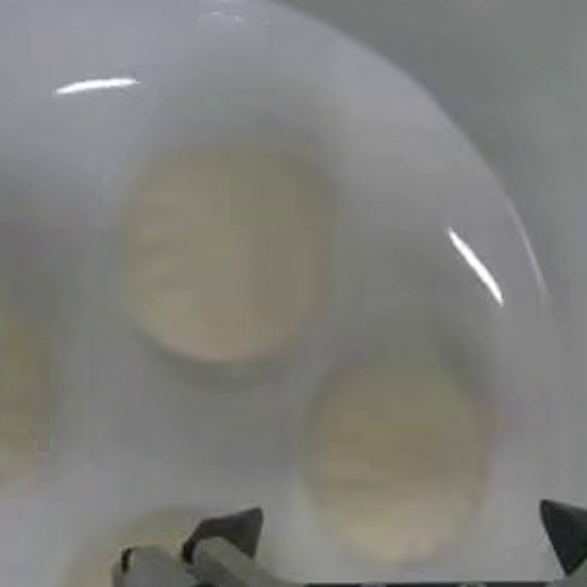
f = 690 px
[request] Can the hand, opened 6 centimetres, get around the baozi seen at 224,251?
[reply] No
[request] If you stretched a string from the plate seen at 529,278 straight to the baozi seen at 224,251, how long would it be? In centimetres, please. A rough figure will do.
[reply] They're about 13 centimetres apart.
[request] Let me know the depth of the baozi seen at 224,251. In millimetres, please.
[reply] Somewhere near 268 millimetres.
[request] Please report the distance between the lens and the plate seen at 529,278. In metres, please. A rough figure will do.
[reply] The camera is 0.30 metres from the plate seen at 529,278.
